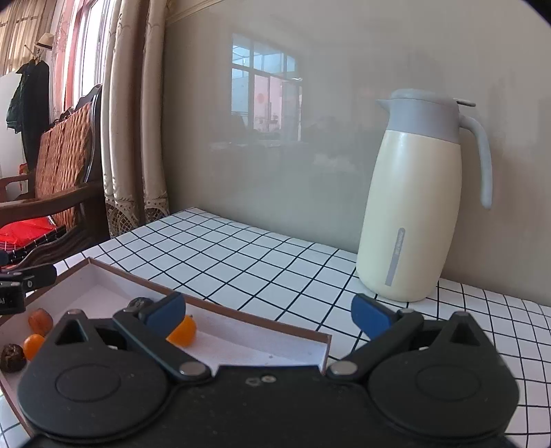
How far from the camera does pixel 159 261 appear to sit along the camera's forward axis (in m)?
0.396

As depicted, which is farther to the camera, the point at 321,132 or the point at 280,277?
the point at 321,132

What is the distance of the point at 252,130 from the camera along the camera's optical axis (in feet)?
1.610

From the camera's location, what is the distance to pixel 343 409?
1.71 inches

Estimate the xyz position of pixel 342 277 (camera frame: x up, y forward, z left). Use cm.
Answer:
(-6.4, 37.0, -10.7)

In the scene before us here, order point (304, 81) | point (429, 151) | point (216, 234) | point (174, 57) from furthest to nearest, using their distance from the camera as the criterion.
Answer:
1. point (174, 57)
2. point (216, 234)
3. point (304, 81)
4. point (429, 151)

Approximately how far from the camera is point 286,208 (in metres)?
0.506

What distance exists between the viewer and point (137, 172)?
60.3cm

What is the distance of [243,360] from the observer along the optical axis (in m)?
0.227

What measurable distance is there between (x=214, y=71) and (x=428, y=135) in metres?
0.478

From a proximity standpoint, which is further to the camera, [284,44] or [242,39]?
[242,39]

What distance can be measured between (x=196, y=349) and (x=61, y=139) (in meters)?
1.285

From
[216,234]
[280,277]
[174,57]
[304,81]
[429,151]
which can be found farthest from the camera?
[174,57]

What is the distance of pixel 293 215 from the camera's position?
1.644 ft

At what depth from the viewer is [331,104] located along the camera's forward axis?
0.391 m

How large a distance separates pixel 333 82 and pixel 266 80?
0.453ft

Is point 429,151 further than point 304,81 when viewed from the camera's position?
No

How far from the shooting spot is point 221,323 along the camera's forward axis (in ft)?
0.787

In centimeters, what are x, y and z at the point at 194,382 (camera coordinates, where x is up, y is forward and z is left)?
(-3.5, 5.2, 1.8)

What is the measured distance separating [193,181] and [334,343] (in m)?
0.527

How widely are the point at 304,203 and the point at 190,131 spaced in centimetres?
34.8

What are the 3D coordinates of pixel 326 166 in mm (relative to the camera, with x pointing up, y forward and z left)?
(120, 435, -98)

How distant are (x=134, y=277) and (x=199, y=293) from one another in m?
0.092
